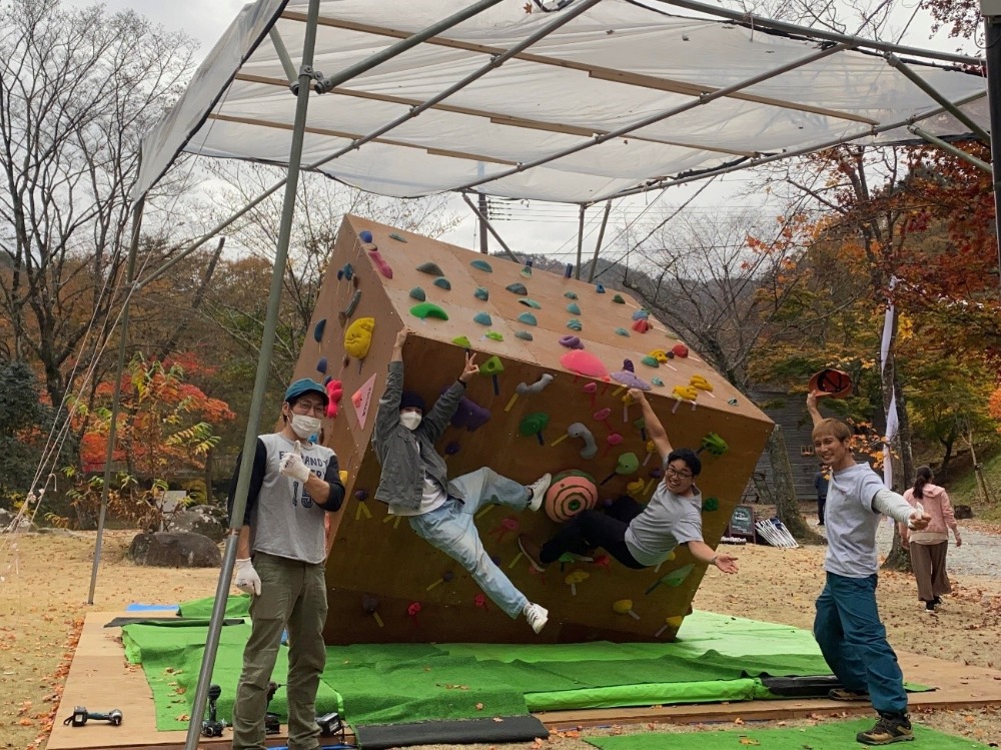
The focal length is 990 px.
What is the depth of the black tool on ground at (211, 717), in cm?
452.0
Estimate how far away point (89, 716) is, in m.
4.58
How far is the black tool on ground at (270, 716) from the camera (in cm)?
464.5
